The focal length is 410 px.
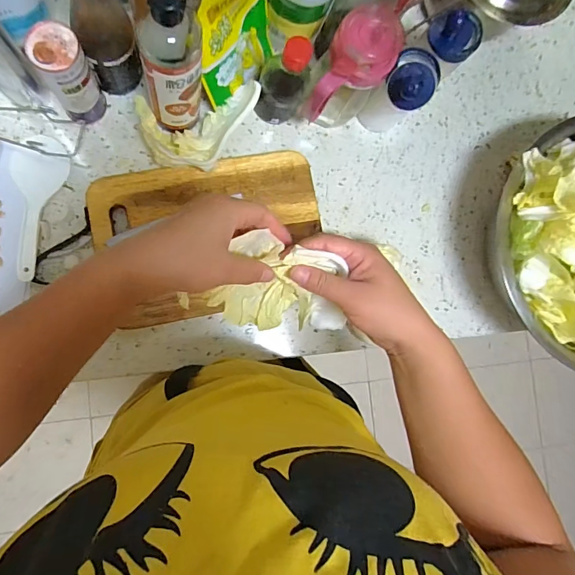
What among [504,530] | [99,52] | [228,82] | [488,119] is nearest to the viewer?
[504,530]

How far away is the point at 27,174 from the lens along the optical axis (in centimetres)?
48.7

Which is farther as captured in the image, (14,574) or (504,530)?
(504,530)

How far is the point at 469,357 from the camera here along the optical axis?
1.552m

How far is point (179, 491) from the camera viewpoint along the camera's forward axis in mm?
223

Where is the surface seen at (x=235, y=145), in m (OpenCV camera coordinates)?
(-0.075, -0.200, 0.559)

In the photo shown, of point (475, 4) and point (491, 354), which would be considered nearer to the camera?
point (475, 4)

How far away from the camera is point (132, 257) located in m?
0.254

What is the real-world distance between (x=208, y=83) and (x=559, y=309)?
514 mm

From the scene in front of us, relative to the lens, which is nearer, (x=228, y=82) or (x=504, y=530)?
(x=504, y=530)

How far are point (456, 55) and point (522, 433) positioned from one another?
5.102 feet

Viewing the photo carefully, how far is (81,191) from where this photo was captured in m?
0.515

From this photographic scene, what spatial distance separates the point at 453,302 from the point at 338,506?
18.22 inches

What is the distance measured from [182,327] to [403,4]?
52.3 cm

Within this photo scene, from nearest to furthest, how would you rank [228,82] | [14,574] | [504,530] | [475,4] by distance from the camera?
[14,574] → [504,530] → [228,82] → [475,4]

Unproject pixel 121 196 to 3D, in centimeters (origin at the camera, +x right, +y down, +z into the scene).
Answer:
(-21.7, -11.9, 50.6)

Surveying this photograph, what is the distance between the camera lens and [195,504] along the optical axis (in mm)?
219

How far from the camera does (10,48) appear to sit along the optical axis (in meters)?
0.402

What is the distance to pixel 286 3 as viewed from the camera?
490 millimetres

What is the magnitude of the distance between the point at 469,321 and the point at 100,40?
0.613 metres

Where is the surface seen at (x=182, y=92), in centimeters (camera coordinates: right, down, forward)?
(-11.6, -21.5, 42.7)

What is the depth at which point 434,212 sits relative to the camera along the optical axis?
62.7 cm

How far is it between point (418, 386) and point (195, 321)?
301mm
